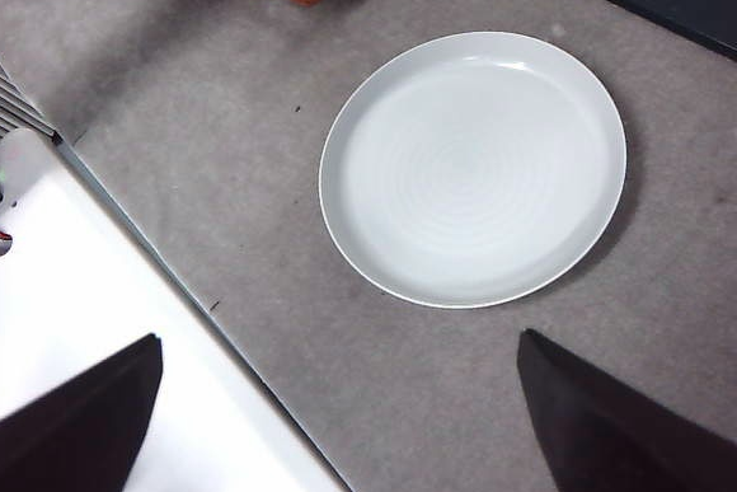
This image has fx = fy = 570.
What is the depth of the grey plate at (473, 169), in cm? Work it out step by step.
True size ~ 18.6 cm
Edges: (327, 228), (618, 112)
Size in the image = sqrt((618 - 327)**2 + (228 - 112)**2) = 313 px
Distance from the camera = focal length * true size / size in the image = 570 * 18.6 / 313 = 33.9 cm
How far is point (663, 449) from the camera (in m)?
0.076
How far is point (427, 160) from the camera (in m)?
0.378
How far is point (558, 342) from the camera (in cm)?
31.5
